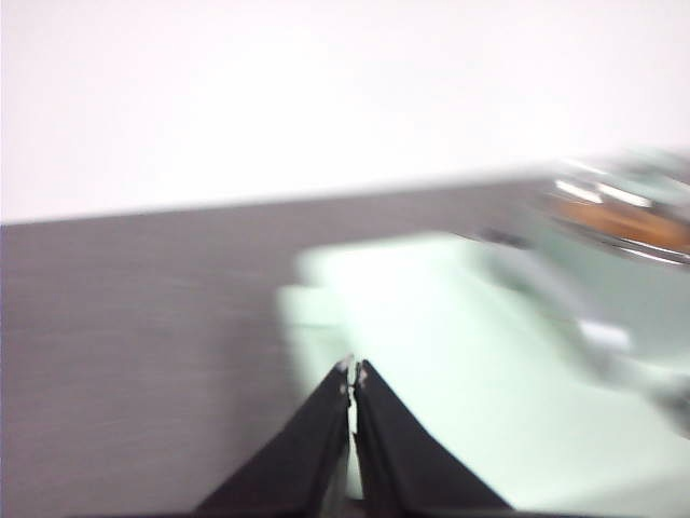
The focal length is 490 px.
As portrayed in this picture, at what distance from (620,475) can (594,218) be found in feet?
0.71

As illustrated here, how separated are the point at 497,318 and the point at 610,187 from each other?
19.1 cm

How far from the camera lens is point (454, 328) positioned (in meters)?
0.34

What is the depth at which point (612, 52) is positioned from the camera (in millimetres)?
811

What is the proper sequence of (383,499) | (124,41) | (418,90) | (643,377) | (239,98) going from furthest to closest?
(418,90), (239,98), (124,41), (643,377), (383,499)

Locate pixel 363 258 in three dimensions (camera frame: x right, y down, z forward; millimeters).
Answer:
(9, -1, 415)

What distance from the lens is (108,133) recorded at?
62.0cm

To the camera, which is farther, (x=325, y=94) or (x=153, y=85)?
(x=325, y=94)

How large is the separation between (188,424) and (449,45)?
0.61m

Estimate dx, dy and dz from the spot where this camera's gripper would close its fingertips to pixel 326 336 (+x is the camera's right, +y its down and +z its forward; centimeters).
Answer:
(-1.9, 2.3, 21.2)

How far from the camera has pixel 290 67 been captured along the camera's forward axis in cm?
65.4

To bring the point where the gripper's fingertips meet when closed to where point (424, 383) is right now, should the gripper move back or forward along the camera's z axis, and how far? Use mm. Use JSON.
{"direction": "forward", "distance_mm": 171}

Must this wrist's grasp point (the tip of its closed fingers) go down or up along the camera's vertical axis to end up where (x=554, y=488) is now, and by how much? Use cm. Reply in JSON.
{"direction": "down", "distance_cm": 8.3}

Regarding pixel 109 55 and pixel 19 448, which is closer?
pixel 19 448

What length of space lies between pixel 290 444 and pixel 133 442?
0.33 meters

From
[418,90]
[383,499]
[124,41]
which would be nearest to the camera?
[383,499]

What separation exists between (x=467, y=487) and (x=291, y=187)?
0.69 meters

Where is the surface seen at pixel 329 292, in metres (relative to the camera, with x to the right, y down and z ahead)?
(-0.018, 0.025, 0.372)

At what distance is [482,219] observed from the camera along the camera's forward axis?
2.195 ft

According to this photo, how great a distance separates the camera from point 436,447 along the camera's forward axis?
0.08 meters

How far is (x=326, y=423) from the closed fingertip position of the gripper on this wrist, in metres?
0.04

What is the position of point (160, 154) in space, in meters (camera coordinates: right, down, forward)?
(-0.257, -0.139, 0.654)

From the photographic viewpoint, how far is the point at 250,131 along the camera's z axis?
2.226ft

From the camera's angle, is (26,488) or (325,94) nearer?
(26,488)

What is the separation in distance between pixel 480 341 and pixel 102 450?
0.28 meters

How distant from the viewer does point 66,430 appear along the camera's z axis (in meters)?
0.36

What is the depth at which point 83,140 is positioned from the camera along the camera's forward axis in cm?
61.5
